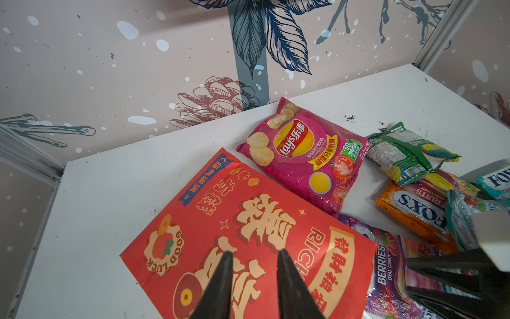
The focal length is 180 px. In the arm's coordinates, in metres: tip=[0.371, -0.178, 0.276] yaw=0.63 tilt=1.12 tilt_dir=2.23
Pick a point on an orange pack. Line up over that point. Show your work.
Orange pack: at (419, 209)
Where the gripper would land: (259, 282)
Error right in the picture: about 0.295 m
Error up in the picture: about 0.106 m
Picture right, in the arm's axes = (cos(yaw), sin(yaw)) = (cos(0.63), sin(0.63)) = (0.808, 0.589)
Picture up, in the arm's axes = (-sin(yaw), cos(yaw)) = (-0.589, 0.808)
Move = error right * picture right + error up * picture up = 0.295 * (0.808, 0.589) + 0.106 * (-0.589, 0.808) = (0.176, 0.259) m
New position = tip + move = (0.371, -0.178) + (0.176, 0.259) = (0.547, 0.081) m
Distance to move = sqrt(0.176^2 + 0.259^2) = 0.313 m
Lined up before moving (within 0.02 m)? 0.313 >= 0.02, so no
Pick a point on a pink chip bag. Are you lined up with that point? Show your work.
Pink chip bag: at (303, 163)
Where the gripper would land: (259, 282)
Error right in the picture: about 0.092 m
Error up in the picture: about 0.189 m
Picture right, in the arm's axes = (cos(yaw), sin(yaw)) = (cos(0.63), sin(0.63)) = (0.808, 0.589)
Picture up, in the arm's axes = (-sin(yaw), cos(yaw)) = (-0.589, 0.808)
Move = error right * picture right + error up * picture up = 0.092 * (0.808, 0.589) + 0.189 * (-0.589, 0.808) = (-0.037, 0.207) m
New position = tip + move = (0.371, -0.178) + (-0.037, 0.207) = (0.334, 0.029) m
Distance to move = sqrt((-0.037)^2 + 0.207^2) = 0.210 m
Lined up (within 0.02 m)? 0.210 >= 0.02, so no
